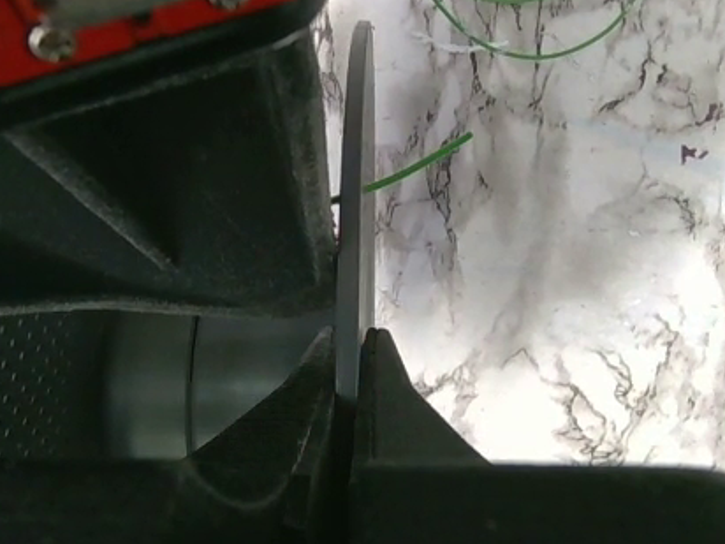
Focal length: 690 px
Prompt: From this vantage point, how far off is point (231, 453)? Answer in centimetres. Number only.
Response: 8.3

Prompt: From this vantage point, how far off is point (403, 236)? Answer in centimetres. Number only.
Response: 33.5

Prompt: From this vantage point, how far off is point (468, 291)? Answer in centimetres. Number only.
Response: 32.8

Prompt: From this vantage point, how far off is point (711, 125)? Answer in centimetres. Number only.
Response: 24.5

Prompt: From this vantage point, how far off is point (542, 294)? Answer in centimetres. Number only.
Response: 30.9

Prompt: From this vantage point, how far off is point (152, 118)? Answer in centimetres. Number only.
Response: 6.8

